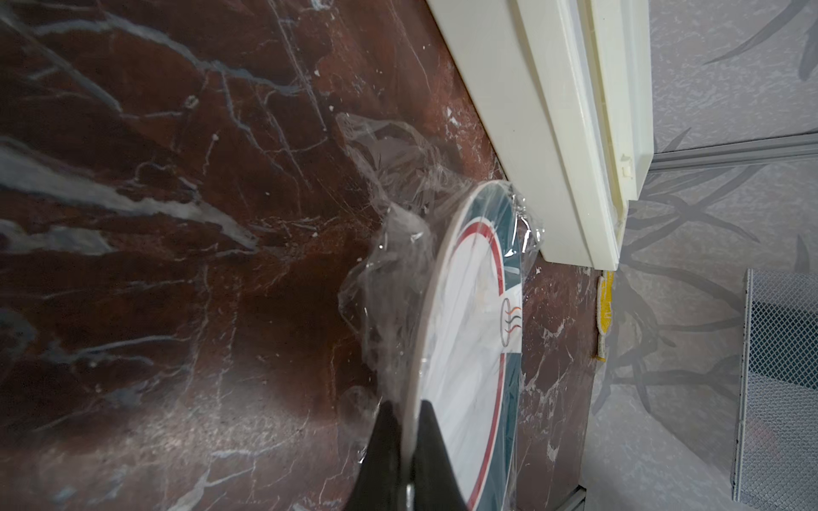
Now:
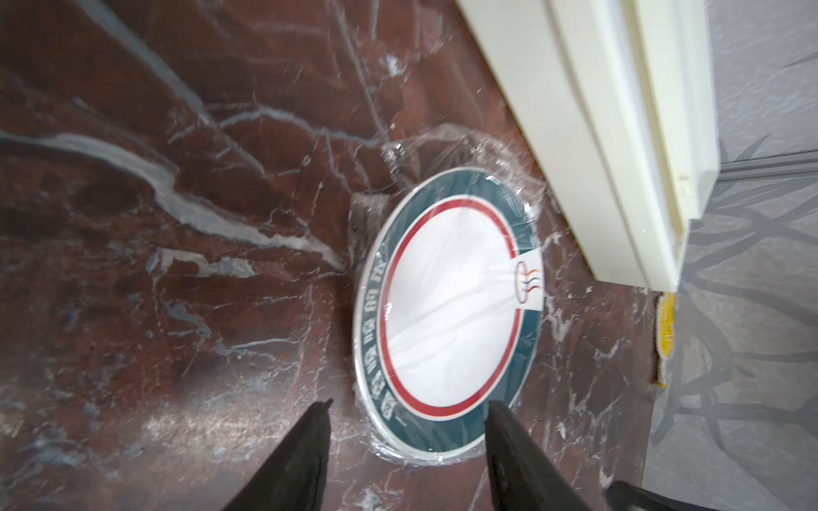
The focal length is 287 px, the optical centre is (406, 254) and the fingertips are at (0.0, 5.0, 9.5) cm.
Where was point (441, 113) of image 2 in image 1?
[379, 67]
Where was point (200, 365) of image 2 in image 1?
[22, 379]
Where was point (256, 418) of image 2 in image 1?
[126, 442]
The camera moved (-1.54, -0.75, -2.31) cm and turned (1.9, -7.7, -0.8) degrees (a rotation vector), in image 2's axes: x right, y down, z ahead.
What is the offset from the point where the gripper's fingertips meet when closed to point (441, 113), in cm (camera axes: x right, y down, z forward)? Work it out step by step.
In image 1: (379, 67)
Lens distortion: small
Corrected for the turn = (379, 67) rotated by (-1.9, 7.7, 0.8) degrees = (420, 81)
Shift in y = 81 - 113 = -32 px
Pixels from centre = 81 - 254 = -173 px
Depth = (focal length · move down - pixels from centre · move ahead) / shift = (287 · (-0.75) - (-173) · (-2.31)) / (-32) = (-215.25 - 399.63) / (-32) = -614.88 / (-32) = 19.2 cm
Right of the camera ≈ 2.3 cm
Down from the camera ≈ -8.8 cm
Offset = (right, down, depth) - fingertips = (2.3, -8.8, 19.2) - (0.0, 5.0, 9.5) = (2.3, -13.8, 9.7) cm
Is that point where the fingertips would close? no
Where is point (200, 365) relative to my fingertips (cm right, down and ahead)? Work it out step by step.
In image 1: (22, 379)
Lens distortion: small
Corrected for the turn = (22, 379) rotated by (-1.9, 7.7, 0.8) degrees = (108, 367)
Shift in x = 108 - 200 = -92 px
Pixels from centre = 108 - 406 = -298 px
Depth = (focal length · move right - pixels from centre · move ahead) / shift = (287 · (-1.54) - (-298) · (-2.31)) / (-92) = (-441.98 - 688.38) / (-92) = -1130.36 / (-92) = 12.3 cm
Right of the camera ≈ -8.9 cm
Down from the camera ≈ 4.5 cm
Offset = (right, down, depth) - fingertips = (-8.9, 4.5, 12.3) - (0.0, 5.0, 9.5) = (-8.9, -0.5, 2.8) cm
Is that point where the fingertips would close? no
